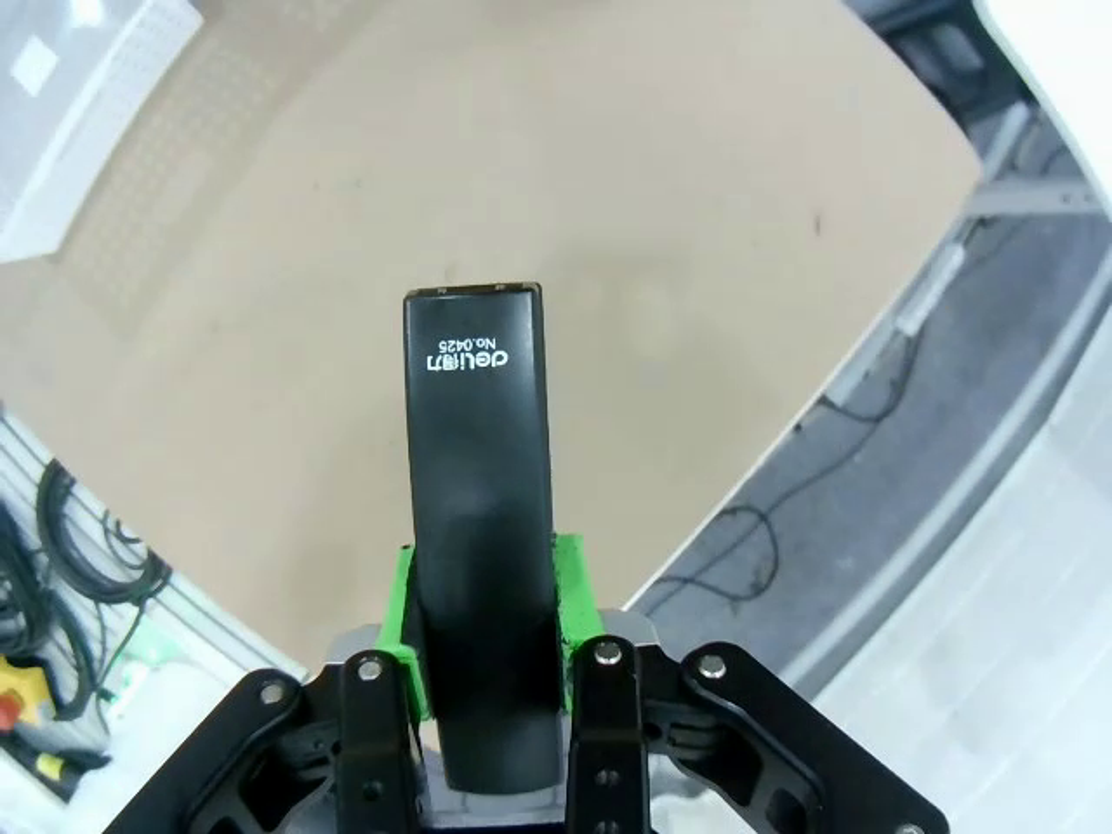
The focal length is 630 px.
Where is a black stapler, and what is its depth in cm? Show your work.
Pixel: (476, 504)
Endpoints: (415, 544), (552, 537)
Span in the image = sqrt((552 - 415)**2 + (544 - 537)**2) = 137 px
Actual span ~ 2.9 cm
Distance from the camera = focal length * actual span / span in the image = 630 * 2.9 / 137 = 13.3 cm
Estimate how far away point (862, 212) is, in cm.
35.5
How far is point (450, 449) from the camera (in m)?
0.127
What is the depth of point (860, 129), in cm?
34.2
